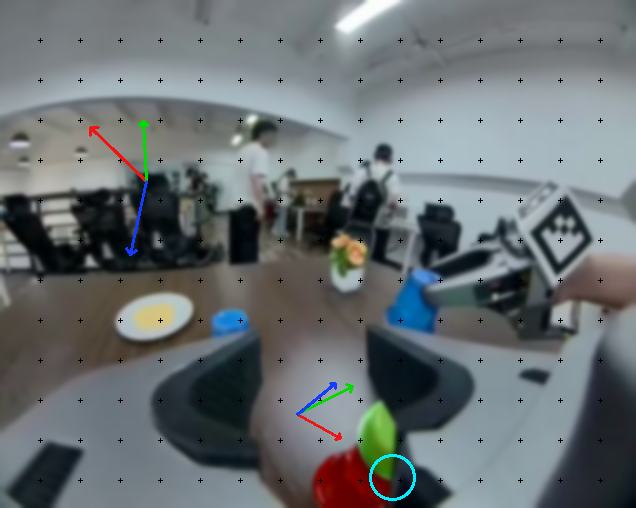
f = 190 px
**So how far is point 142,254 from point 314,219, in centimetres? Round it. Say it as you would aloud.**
three hundred nineteen centimetres

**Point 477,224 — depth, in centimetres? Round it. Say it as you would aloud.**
one hundred eighty-seven centimetres

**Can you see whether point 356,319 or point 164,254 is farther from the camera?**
point 164,254

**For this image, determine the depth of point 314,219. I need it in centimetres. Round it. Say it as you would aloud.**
four hundred three centimetres

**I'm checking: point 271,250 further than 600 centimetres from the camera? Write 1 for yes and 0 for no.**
0

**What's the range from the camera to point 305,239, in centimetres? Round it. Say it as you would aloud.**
four hundred fourteen centimetres

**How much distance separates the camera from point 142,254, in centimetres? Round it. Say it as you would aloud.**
one hundred thirty-seven centimetres

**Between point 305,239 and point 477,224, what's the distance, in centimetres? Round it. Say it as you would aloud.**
three hundred sixteen centimetres

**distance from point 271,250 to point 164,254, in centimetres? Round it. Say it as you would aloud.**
one hundred eighty-eight centimetres

